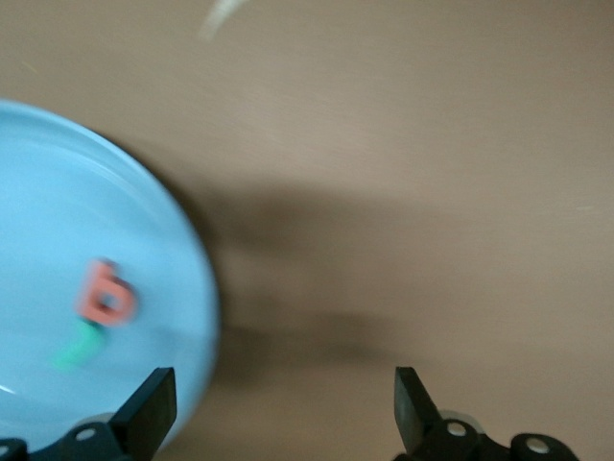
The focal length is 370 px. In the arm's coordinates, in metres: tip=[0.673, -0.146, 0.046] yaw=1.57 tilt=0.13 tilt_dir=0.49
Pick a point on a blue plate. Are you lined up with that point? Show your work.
Blue plate: pixel (82, 204)
Where the gripper would land: (286, 321)
Offset right in the image ≈ -0.106 m
Offset up in the image ≈ 0.072 m
Image right, in the arm's axes = (cos(yaw), sin(yaw)) = (cos(1.57), sin(1.57)) = (0.001, 1.000)
Image up, in the arm's axes = (-sin(yaw), cos(yaw)) = (-1.000, 0.001)
Move = offset right · image right + offset up · image up = -0.106 · (0.001, 1.000) + 0.072 · (-1.000, 0.001) = (-0.072, -0.106) m
New position = tip + move = (0.673, -0.146) + (-0.072, -0.106) = (0.601, -0.252) m
Distance to move = √((-0.072)² + (-0.106)²) = 0.128 m
Lined up (within 0.02 m)? 0.128 ≥ 0.02, so no
